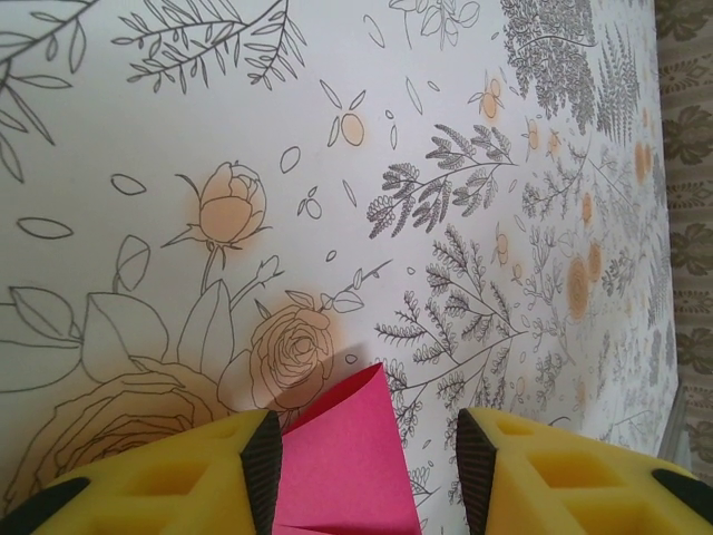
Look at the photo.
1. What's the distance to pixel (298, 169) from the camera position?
~11.1 cm
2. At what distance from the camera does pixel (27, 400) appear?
~7.0 cm
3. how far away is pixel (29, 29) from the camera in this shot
~7.0 cm
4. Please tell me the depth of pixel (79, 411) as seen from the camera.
~7.5 cm
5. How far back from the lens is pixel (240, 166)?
~9.8 cm
